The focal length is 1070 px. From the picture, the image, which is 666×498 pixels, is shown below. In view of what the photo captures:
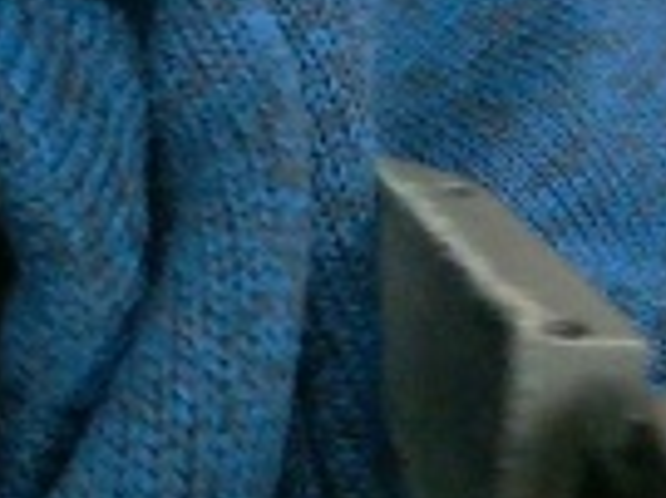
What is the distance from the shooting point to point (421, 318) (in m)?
0.089

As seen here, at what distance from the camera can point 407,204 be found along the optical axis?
0.092 m

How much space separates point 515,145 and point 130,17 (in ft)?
0.156

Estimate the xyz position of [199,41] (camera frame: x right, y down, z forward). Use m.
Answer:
(-0.010, -0.016, 0.083)

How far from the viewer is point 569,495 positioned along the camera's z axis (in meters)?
0.078

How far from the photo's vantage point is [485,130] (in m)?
0.119

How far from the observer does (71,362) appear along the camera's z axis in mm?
79

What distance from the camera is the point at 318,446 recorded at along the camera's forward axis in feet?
0.302

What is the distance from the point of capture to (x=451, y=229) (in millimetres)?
88

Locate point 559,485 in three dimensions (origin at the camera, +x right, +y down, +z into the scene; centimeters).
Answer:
(1.4, 1.6, 7.8)

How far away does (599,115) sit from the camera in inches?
4.76

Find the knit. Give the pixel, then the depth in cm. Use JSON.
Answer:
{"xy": [115, 327], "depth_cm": 8.0}
